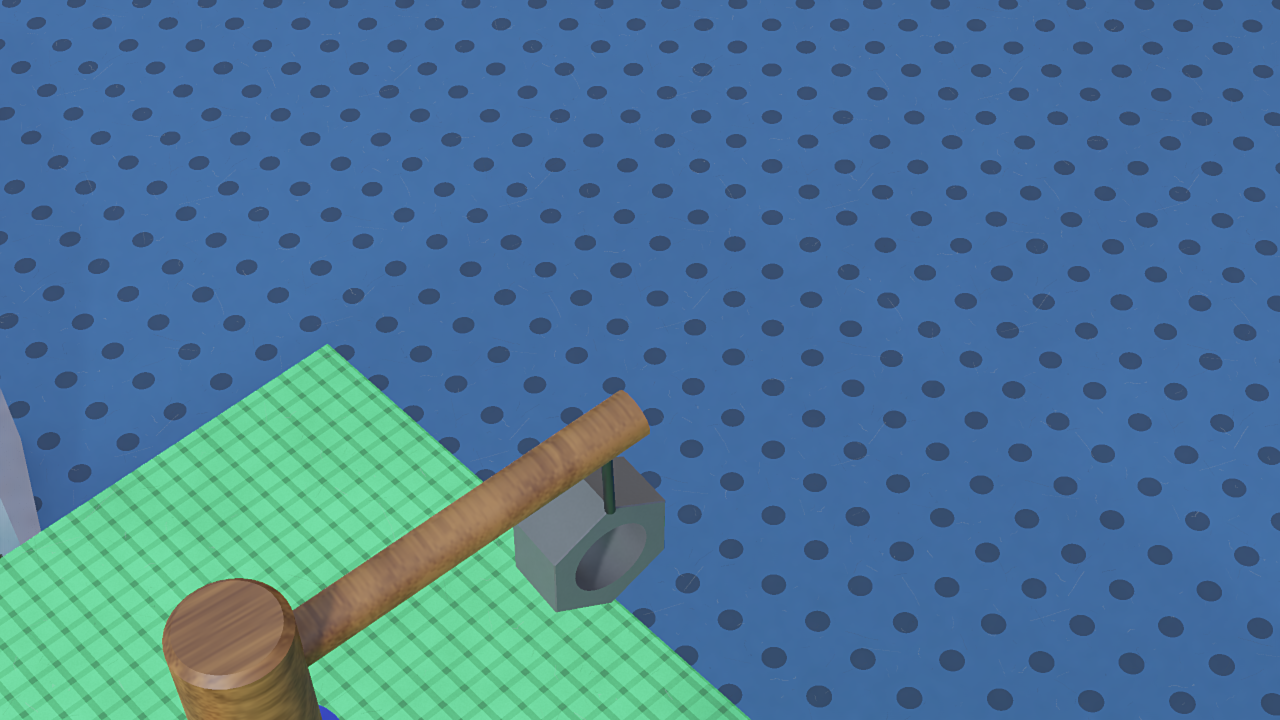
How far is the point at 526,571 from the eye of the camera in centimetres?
49.7

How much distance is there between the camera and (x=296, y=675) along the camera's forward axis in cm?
42.5

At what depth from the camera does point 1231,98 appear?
2.271m

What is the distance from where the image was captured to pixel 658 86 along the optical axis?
2.311m

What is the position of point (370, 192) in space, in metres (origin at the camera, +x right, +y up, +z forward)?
(-0.285, 0.177, 2.214)

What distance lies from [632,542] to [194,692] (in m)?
0.125

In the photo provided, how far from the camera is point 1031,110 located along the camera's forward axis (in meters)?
2.267

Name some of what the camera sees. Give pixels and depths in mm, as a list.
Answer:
- nut (577,526): 481 mm

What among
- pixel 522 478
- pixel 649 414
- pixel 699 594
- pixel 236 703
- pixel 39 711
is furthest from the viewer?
pixel 649 414

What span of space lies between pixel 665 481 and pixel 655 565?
9.6 centimetres

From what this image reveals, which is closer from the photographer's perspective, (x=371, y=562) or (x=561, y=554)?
(x=371, y=562)

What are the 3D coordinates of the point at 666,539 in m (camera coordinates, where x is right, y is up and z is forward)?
(0.024, -0.163, 1.906)

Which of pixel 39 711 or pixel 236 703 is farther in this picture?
pixel 39 711

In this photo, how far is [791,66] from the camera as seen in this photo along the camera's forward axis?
232.6 centimetres

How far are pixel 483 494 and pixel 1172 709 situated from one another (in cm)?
143.9

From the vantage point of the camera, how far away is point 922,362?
2.036 metres

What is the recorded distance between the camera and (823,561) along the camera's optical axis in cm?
188.5

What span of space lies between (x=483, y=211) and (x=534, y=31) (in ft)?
0.953
